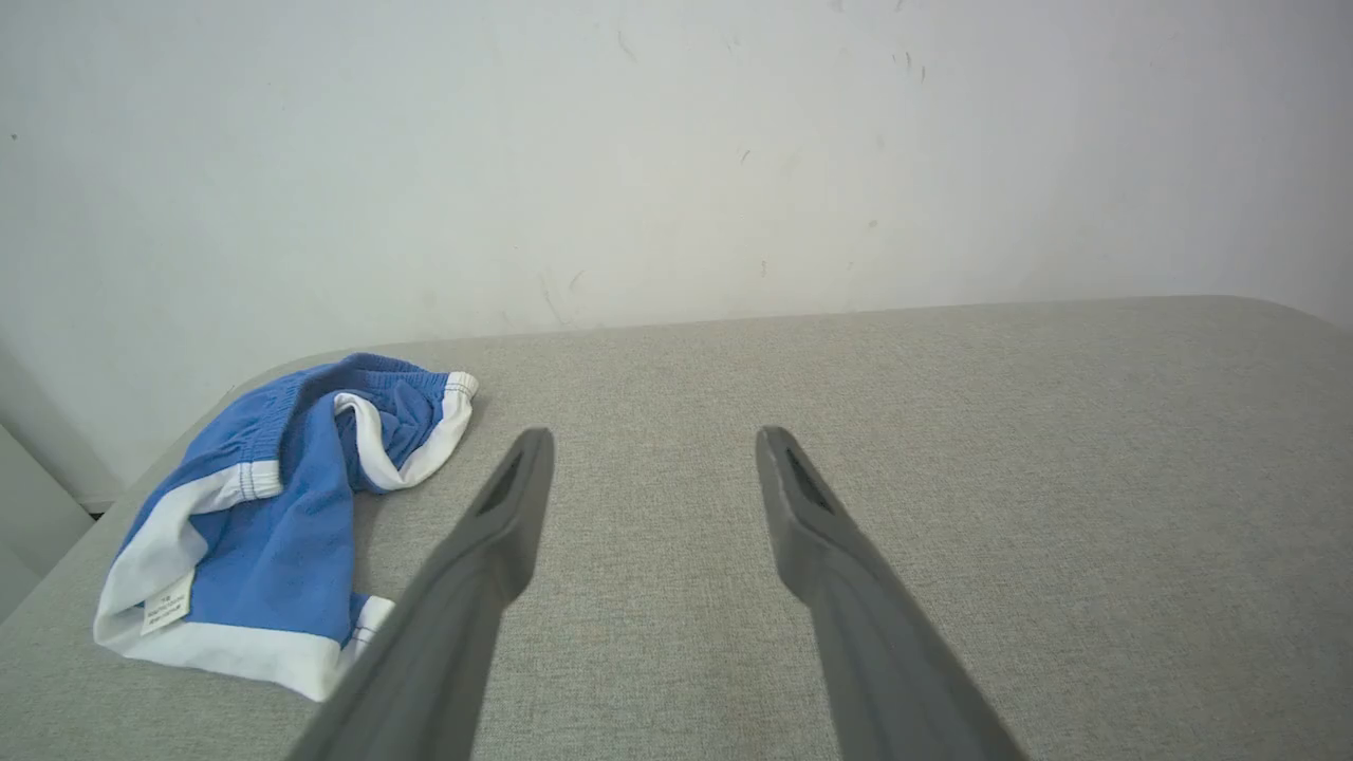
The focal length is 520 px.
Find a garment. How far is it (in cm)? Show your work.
Pixel: (237, 545)
Opposite edges: (215, 671), (346, 358)
Size in the image = √((346 − 215)² + (671 − 358)²) = 339 px
Physical size ≈ 18.6 cm
Distance from the camera = focal length × physical size / size in the image = 520 × 18.6 / 339 = 28.5 cm
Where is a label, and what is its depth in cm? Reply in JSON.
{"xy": [166, 606], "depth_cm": 24.3}
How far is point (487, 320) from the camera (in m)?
0.658
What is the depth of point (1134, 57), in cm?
51.6
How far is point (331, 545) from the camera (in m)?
0.260
